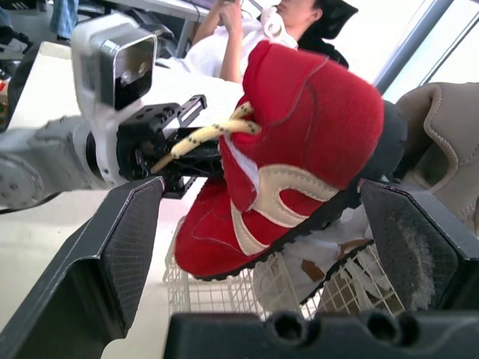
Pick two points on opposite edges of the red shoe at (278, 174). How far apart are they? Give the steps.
Physical span: about 5.5 cm
Opposite edges: (220, 151), (333, 196)
Span in the image = sqrt((333 - 220)^2 + (196 - 151)^2) = 122 px
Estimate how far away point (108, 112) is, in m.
0.181
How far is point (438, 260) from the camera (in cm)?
6.4
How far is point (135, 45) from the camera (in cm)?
16.1
